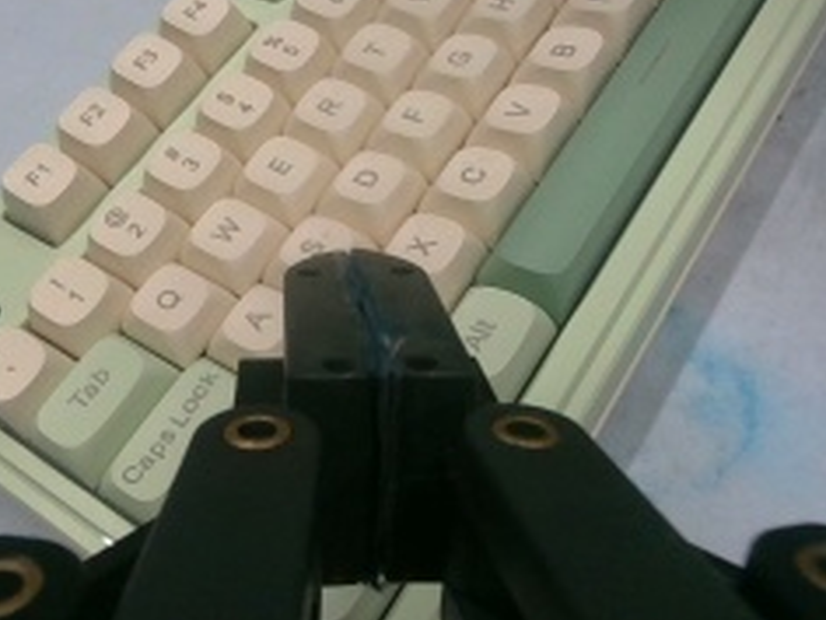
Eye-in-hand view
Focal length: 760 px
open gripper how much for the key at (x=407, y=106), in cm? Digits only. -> 1.5
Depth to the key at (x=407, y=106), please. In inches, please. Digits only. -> 6.3
